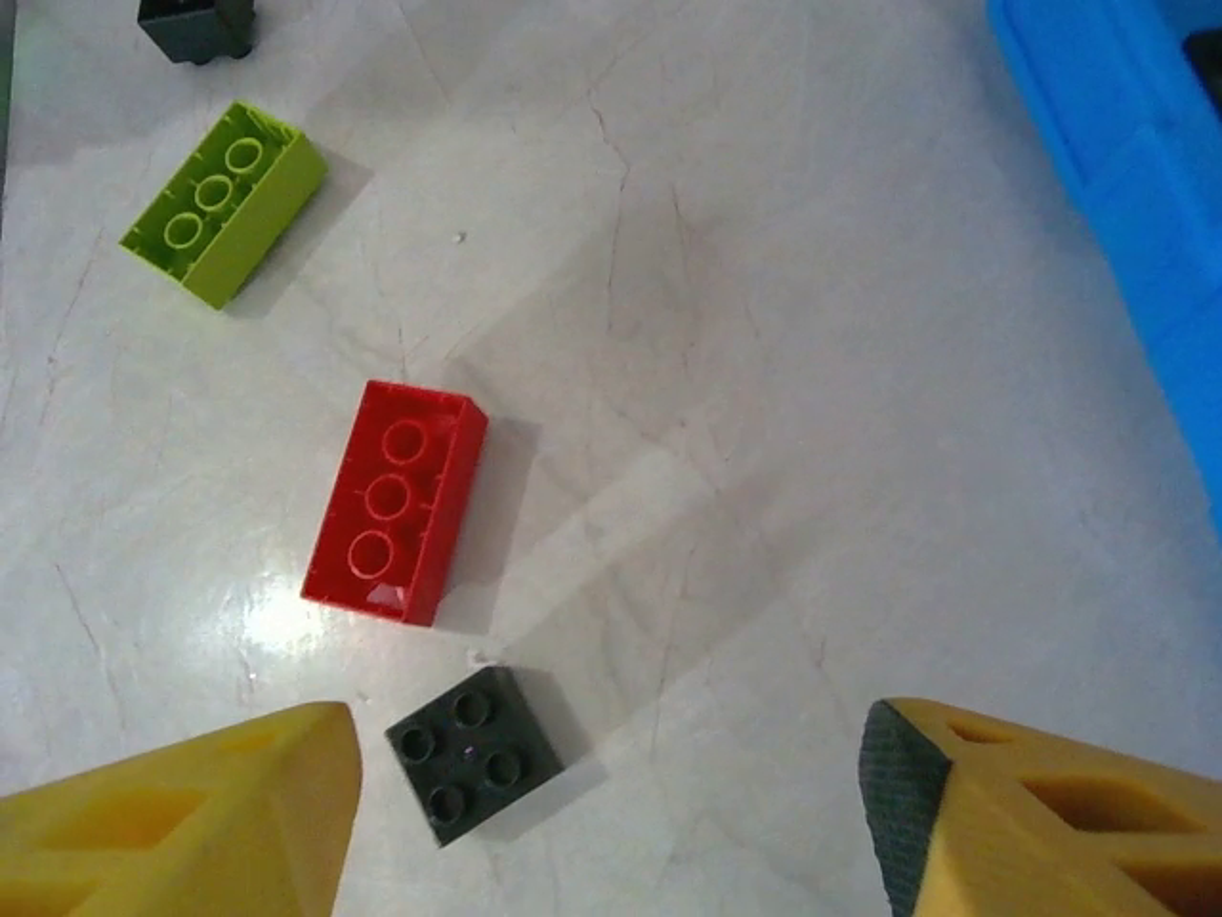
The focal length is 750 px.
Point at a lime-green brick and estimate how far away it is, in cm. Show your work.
Position in the image: (210, 228)
Endpoints: (171, 276), (287, 126)
Apparent size = sqrt((287 - 171)^2 + (276 - 126)^2) = 190 px
True size ≈ 6.2 cm
Distance = focal length * true size / apparent size = 750 * 6.2 / 190 = 24.5 cm
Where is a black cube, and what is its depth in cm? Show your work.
Position in the image: (472, 749)
Endpoints: (413, 790), (532, 713)
Apparent size = sqrt((532 - 413)^2 + (790 - 713)^2) = 142 px
True size ≈ 3.4 cm
Distance = focal length * true size / apparent size = 750 * 3.4 / 142 = 18.0 cm
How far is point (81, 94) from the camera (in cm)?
29.5
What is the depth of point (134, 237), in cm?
24.2
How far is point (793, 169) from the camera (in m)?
0.24
